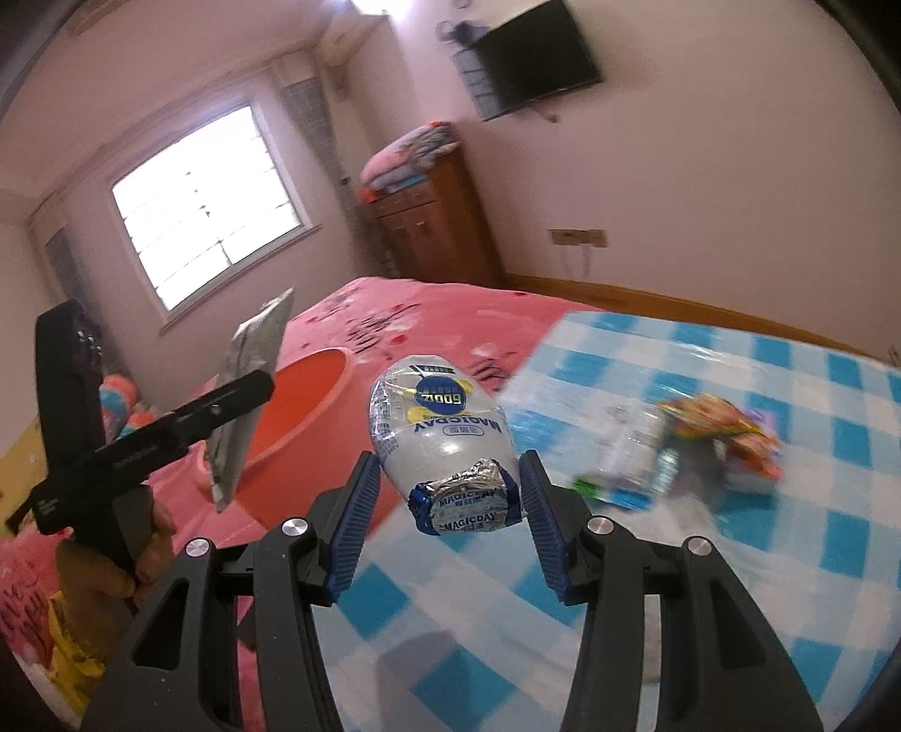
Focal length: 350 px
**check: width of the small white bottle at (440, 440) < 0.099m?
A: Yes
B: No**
A

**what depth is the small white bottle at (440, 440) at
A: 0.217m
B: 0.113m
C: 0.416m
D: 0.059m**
B

